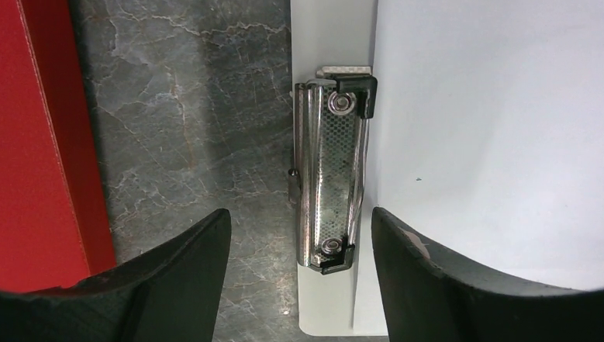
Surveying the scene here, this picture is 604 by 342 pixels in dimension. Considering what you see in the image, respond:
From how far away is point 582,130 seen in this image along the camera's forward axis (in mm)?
133

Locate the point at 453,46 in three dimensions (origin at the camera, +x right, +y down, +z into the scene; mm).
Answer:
(54, -44, 118)

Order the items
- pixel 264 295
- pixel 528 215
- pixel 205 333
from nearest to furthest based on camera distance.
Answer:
1. pixel 205 333
2. pixel 528 215
3. pixel 264 295

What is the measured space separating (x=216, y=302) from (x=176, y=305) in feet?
0.14

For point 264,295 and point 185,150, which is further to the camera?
point 264,295

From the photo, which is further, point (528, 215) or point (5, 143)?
point (528, 215)

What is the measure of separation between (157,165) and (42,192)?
43 millimetres

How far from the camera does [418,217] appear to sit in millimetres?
157

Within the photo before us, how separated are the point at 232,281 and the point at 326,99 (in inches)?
4.54

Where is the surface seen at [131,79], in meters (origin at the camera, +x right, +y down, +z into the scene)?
(-0.065, -0.035, 0.128)

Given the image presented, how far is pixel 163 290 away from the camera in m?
0.08

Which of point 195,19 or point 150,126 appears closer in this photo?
point 195,19

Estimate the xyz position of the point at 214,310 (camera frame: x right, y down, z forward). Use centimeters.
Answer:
(-3.2, 5.1, 12.1)

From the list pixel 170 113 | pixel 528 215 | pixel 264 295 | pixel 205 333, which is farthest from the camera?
pixel 264 295

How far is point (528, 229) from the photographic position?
0.16m

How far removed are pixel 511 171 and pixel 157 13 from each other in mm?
153

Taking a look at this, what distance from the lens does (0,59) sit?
10.4 centimetres

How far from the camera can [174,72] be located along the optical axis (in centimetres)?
12.6

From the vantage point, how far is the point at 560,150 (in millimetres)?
138

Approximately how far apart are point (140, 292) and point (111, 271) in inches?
0.82

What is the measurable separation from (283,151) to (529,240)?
12.9 centimetres

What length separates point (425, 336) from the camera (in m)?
0.08

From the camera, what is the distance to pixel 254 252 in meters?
0.17
